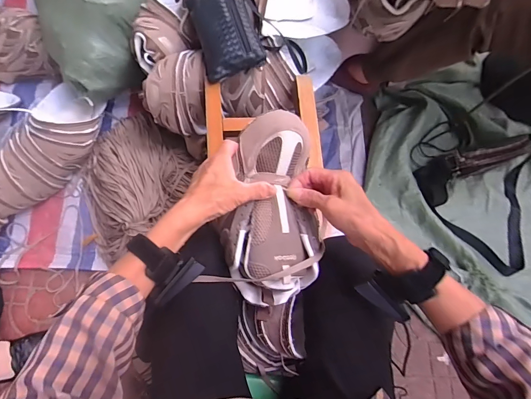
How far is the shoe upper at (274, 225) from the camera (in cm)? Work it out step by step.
Edges: (258, 116), (281, 304)
Real span ≈ 24.6 cm
Span in the image = √((281 - 258)² + (304 - 116)²) = 189 px
Focal length ≈ 320 px
Depth = focal length · real span / span in the image = 320 · 24.6 / 189 = 41.7 cm
